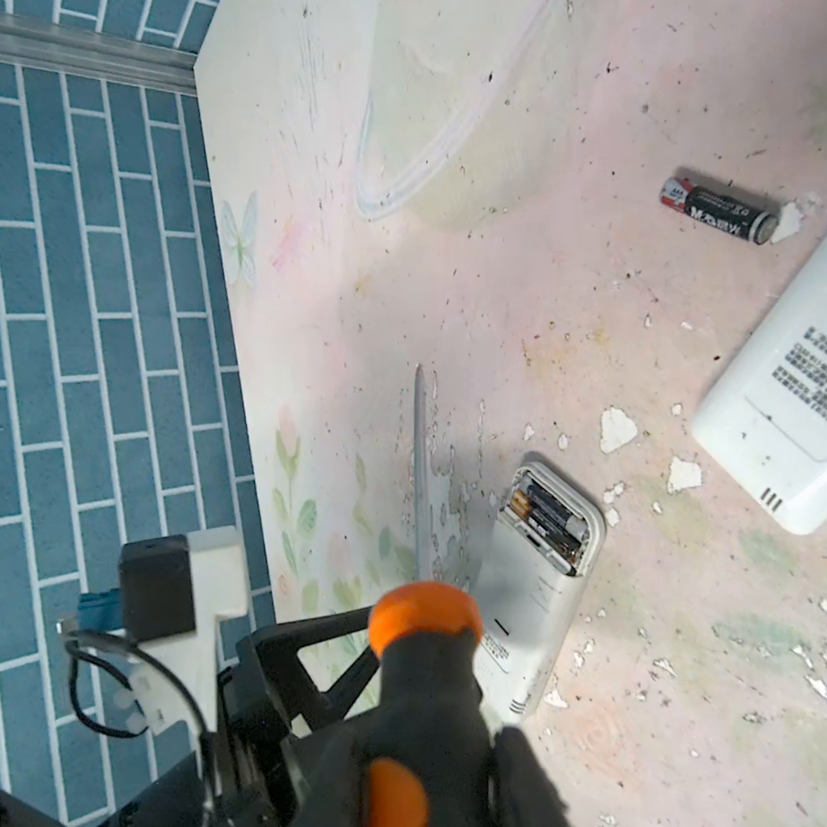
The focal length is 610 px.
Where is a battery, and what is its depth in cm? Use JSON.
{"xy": [744, 221], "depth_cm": 20.8}
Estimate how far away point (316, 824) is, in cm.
6.7
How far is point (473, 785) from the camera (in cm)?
7.8
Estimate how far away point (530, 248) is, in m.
0.301
